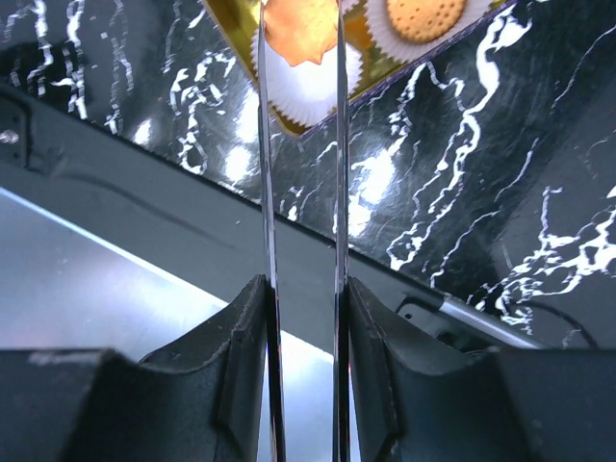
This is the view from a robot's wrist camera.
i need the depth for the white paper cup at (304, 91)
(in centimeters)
27.4 cm

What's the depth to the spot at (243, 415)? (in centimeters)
8.5 cm

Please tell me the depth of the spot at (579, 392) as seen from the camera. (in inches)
1.3 in

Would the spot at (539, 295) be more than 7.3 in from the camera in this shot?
yes

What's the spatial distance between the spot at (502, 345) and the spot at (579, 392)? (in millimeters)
362 mm

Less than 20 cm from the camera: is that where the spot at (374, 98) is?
no

